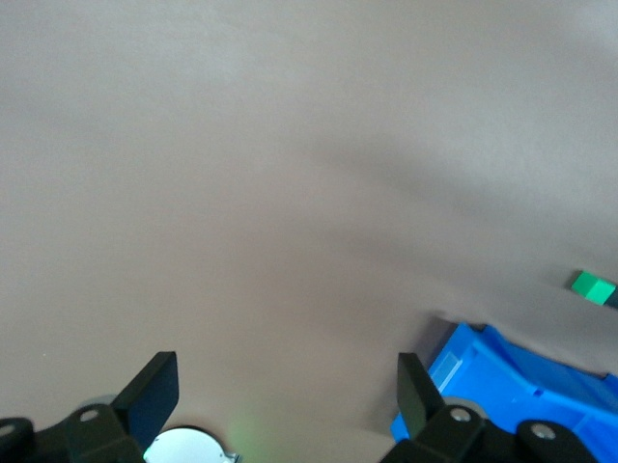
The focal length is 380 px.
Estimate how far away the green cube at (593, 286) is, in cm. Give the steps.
Physical span ≈ 3.7 cm
Edges: (587, 299), (598, 278)
Apparent span = √((598 - 587)² + (299 - 278)²) = 24 px
Distance = focal length × physical span / apparent span = 380 × 3.7 / 24 = 58.6 cm
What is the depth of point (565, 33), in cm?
47.3
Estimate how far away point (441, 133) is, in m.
0.512
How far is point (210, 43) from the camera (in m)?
0.470
